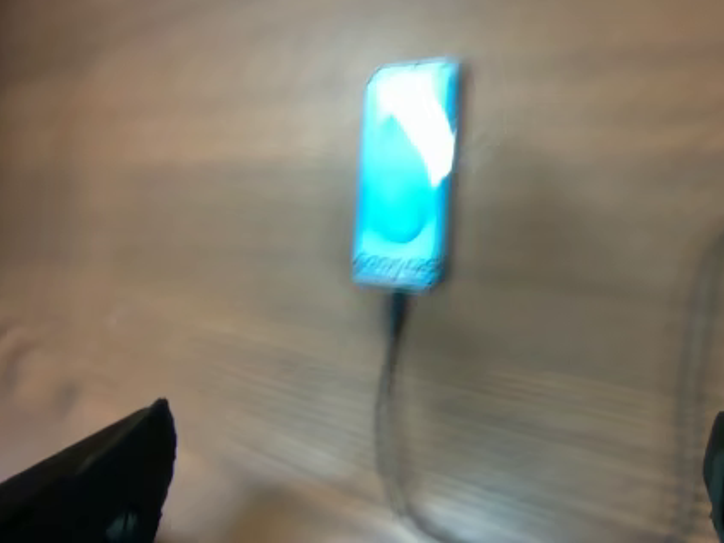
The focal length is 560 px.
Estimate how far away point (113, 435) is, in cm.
7.9
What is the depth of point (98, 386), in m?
0.555
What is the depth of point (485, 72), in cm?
35.4
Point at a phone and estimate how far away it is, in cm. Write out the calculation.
Location: (413, 91)
Opposite edges: (397, 288), (415, 62)
Span in the image = √((415 - 397)² + (288 - 62)²) = 227 px
True span ≈ 15.3 cm
Depth = focal length × true span / span in the image = 560 × 15.3 / 227 = 37.7 cm
